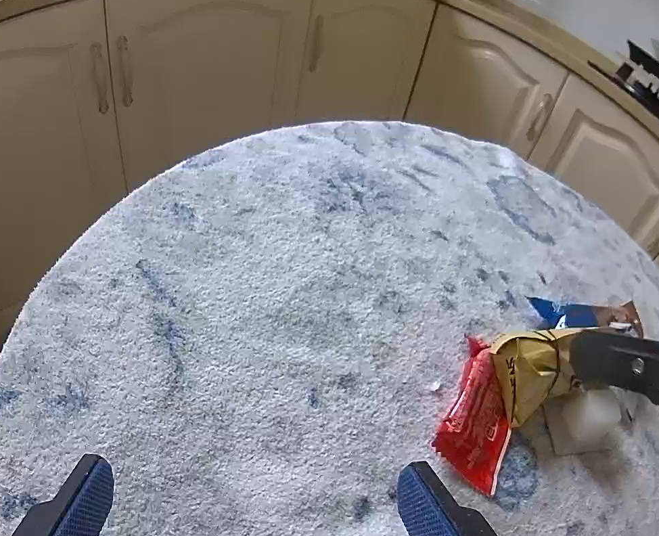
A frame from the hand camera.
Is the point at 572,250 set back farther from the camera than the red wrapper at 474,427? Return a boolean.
True

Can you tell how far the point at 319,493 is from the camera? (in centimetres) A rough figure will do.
Roughly 13 centimetres.

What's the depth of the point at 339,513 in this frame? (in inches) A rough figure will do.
5 inches, roughly.

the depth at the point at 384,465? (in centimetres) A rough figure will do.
That's 14 centimetres.

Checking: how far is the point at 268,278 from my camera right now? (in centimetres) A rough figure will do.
It's 19 centimetres away.

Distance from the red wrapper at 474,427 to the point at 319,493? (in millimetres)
Estimated: 70 millimetres.

